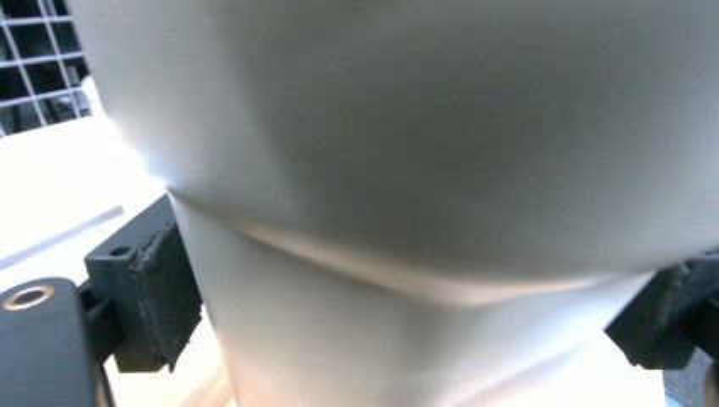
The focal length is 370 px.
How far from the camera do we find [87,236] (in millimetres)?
257

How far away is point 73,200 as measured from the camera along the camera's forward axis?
28.5 cm

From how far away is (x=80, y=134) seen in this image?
0.368 m

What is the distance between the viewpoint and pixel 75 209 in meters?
0.277

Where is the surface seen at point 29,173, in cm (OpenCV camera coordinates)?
(-27.6, -2.5, 30.5)

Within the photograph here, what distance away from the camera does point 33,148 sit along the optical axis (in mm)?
338

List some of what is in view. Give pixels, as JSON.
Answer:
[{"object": "canister", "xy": [424, 170]}]

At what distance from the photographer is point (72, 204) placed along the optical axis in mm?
281

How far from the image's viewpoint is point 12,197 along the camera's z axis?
0.913 feet

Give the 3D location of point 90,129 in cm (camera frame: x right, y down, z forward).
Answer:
(-27.7, -7.6, 37.6)

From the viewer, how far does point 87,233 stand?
260mm
